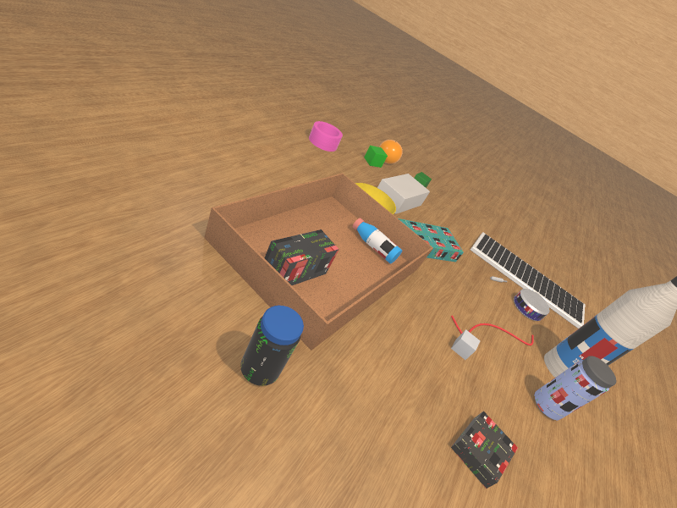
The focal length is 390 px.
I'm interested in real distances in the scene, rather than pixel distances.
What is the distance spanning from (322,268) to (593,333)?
22.45 inches

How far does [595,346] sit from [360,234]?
54.4cm

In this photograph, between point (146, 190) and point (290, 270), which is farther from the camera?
point (146, 190)

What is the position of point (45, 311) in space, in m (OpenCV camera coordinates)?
(-0.398, 0.078, 0.525)

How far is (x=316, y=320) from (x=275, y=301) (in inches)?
3.59

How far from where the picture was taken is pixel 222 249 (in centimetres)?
71.6

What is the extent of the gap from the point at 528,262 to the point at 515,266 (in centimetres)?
12.5

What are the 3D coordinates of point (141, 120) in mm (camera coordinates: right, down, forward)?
(-477, -323, 938)

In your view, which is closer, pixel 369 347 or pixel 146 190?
pixel 369 347

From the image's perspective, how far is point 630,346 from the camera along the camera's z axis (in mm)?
759

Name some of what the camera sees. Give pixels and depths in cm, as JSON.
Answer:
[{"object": "jar", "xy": [575, 388], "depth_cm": 70.6}, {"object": "keyboard", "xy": [530, 278], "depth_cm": 110.9}, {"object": "box", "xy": [485, 450], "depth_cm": 61.1}]

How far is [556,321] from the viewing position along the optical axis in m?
1.033

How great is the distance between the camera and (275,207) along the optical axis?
851 millimetres

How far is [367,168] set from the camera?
124.6 centimetres

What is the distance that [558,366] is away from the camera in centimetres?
85.0

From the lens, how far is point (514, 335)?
2.964 ft

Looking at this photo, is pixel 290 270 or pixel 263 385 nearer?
pixel 263 385

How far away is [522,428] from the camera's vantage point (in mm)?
713
